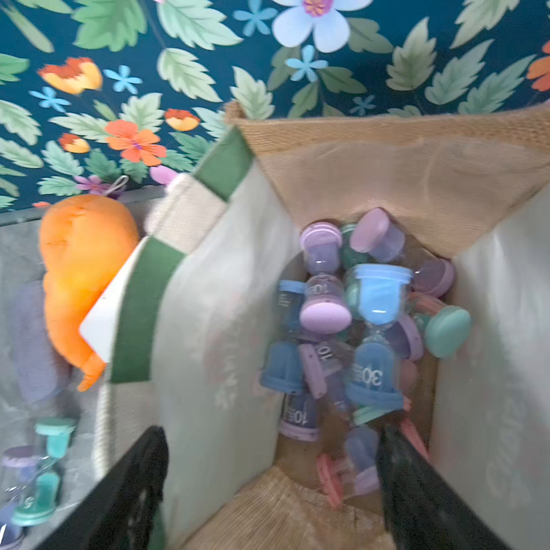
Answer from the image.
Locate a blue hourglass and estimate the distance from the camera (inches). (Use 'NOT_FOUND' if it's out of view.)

(x=376, y=333), 10.4 in

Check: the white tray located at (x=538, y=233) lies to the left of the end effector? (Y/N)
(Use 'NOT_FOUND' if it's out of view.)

NOT_FOUND

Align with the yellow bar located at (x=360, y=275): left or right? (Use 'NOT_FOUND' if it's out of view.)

NOT_FOUND

